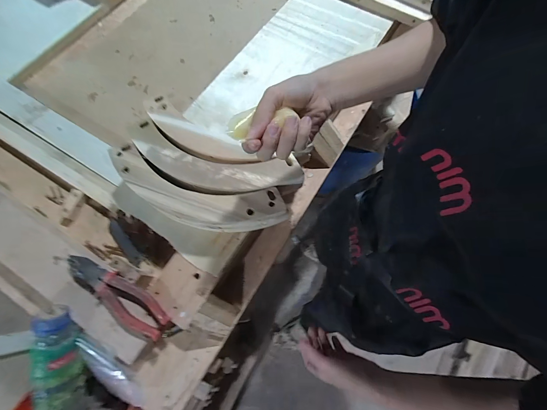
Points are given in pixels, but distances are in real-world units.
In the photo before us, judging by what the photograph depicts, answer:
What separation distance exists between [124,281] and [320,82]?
0.380m

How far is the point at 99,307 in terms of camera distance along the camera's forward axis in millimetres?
390

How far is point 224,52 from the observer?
24.47 inches

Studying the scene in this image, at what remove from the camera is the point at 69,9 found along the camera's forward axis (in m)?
0.626

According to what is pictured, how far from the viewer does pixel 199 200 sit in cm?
37.7

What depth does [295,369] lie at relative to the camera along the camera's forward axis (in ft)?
3.620

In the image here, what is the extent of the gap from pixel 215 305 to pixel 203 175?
0.650 feet

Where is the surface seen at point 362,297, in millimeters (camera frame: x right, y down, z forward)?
(132, 138, 387)

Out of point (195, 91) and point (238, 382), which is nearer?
point (195, 91)

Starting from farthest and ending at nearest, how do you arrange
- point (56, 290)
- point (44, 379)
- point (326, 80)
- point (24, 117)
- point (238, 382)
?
point (238, 382) → point (24, 117) → point (56, 290) → point (44, 379) → point (326, 80)

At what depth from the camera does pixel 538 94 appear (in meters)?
0.151

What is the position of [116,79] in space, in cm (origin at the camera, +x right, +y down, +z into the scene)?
(-35.2, -28.1, 58.5)

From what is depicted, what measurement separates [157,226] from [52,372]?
23.0 cm

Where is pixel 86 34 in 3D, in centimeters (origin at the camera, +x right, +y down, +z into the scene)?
(-44.9, -40.9, 62.6)

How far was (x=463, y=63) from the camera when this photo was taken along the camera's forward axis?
190mm

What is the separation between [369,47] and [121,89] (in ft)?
1.802

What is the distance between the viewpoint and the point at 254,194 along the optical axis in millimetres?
380

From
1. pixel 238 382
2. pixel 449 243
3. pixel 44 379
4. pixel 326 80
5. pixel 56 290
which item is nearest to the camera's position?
pixel 449 243

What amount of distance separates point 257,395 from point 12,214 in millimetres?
1071

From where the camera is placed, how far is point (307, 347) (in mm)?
379

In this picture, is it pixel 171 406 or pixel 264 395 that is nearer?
pixel 171 406

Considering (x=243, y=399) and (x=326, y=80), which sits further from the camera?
(x=243, y=399)

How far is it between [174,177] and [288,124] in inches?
8.59
